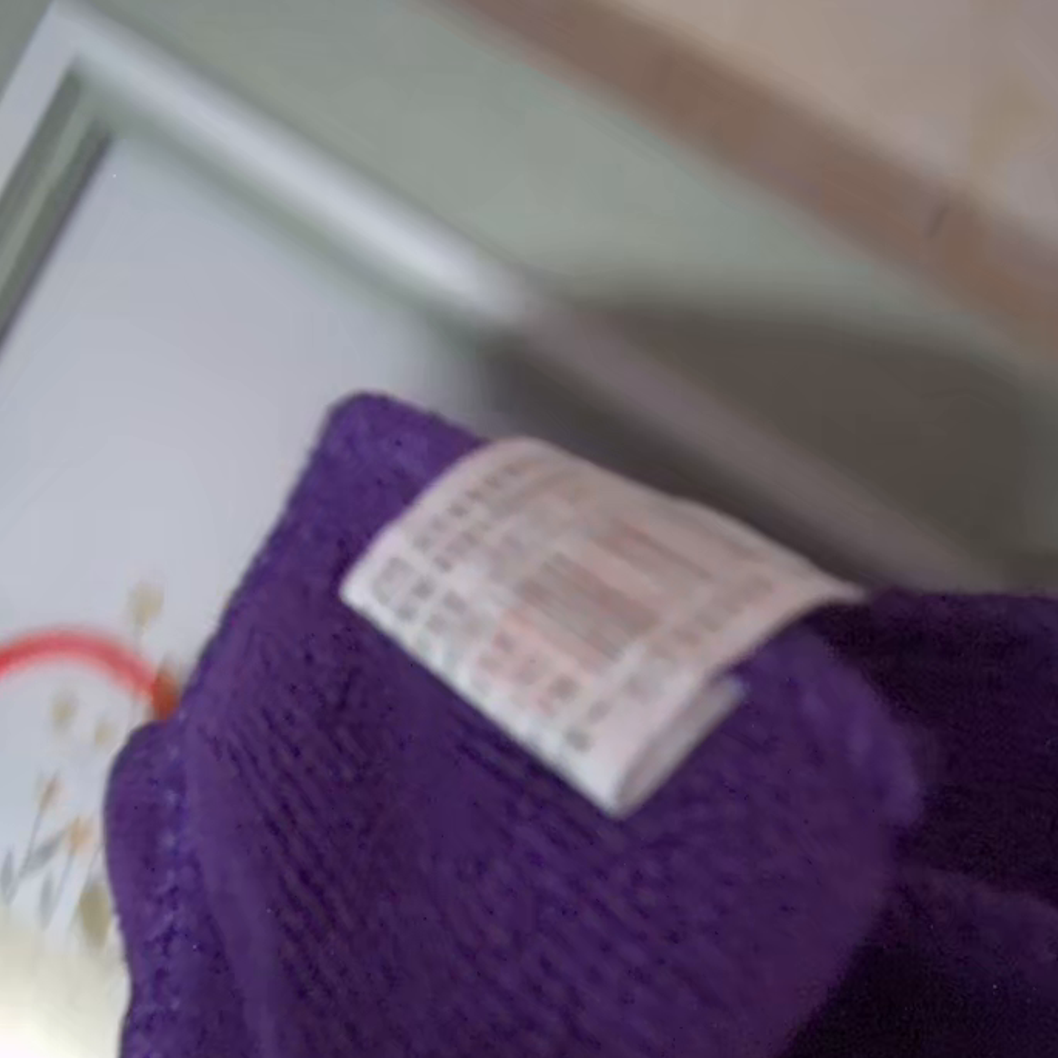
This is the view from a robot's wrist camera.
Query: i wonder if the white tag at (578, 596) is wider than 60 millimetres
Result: No
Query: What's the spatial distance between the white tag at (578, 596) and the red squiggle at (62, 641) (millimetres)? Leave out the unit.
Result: 75
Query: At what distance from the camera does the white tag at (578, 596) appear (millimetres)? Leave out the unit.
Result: 71
